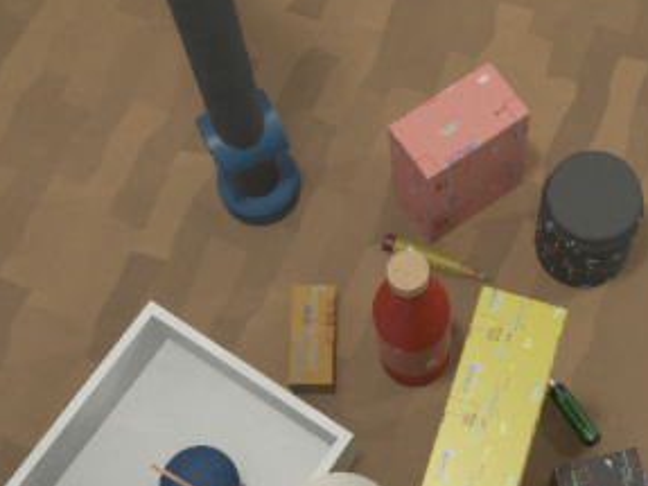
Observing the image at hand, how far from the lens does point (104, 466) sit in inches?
48.85

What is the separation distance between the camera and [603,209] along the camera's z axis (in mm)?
1148

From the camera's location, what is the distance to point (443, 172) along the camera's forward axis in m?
1.143

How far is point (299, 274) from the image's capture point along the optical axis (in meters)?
1.284

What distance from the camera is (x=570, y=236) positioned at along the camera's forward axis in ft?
3.778

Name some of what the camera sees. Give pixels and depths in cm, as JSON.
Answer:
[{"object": "marker", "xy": [434, 256], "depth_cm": 126.2}, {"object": "ball", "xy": [202, 475], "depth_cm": 116.8}, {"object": "box", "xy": [459, 152], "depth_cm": 113.8}, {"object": "bottle", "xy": [412, 322], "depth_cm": 108.9}]

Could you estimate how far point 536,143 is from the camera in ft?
4.286

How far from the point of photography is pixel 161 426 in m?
1.248
